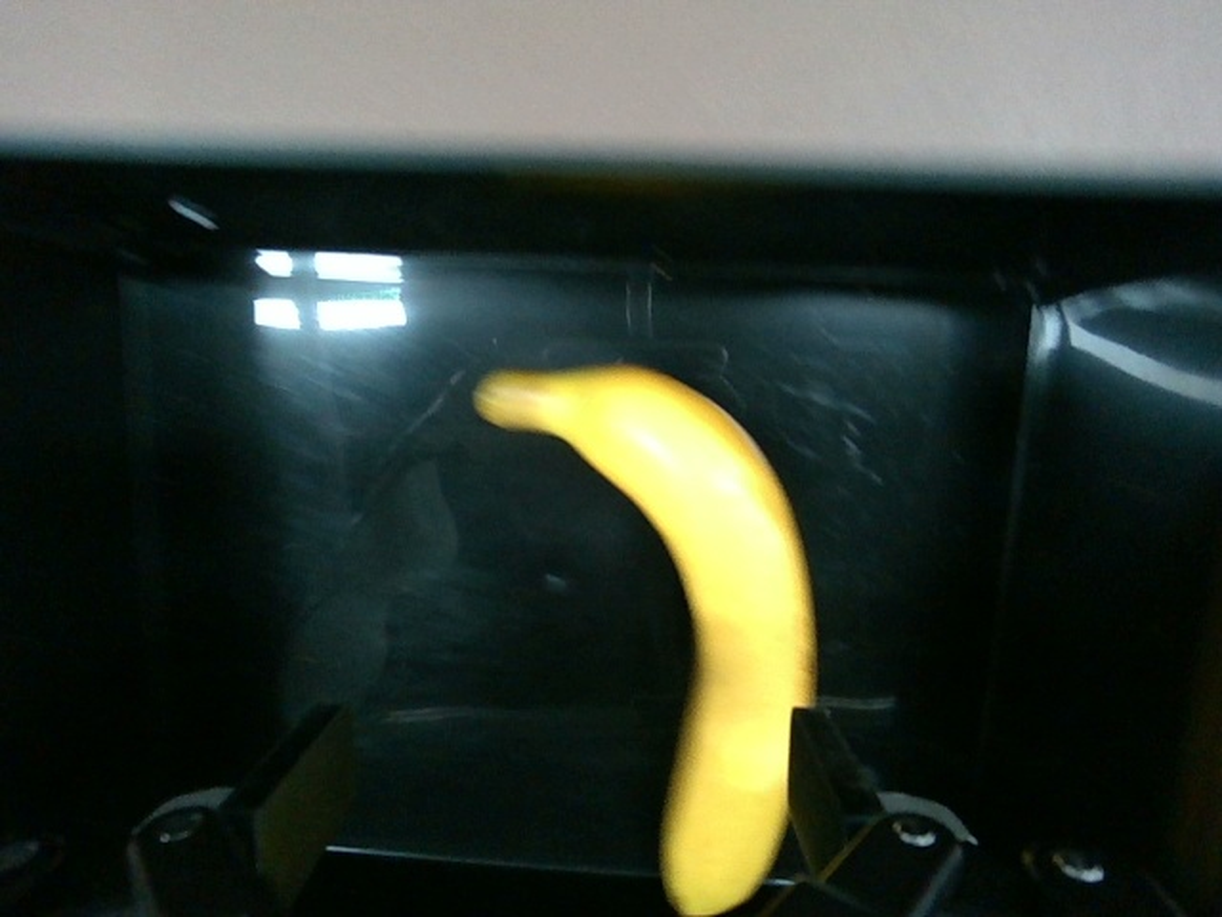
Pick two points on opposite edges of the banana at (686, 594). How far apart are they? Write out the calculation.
Physical size ≈ 15.8 cm
Edges: (597, 367), (782, 836)
Size in pixels = √((782 − 597)² + (836 − 367)²) = 504 px
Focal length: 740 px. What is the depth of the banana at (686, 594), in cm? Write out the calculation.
Distance from the camera = focal length × physical size / size in pixels = 740 × 15.8 / 504 = 23.2 cm
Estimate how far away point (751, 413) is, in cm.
24.5
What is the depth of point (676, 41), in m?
0.14
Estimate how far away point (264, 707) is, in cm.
26.9
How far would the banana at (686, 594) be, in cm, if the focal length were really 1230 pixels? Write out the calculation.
Distance from the camera = focal length × physical size / size in pixels = 1230 × 15.8 / 504 = 38.6 cm
